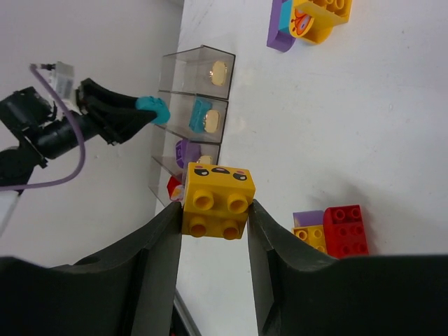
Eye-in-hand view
I'm curious how wide the yellow lego at <220, 192> is.
Answer:
The real-world width of the yellow lego at <220, 192> is close to 2.9cm.
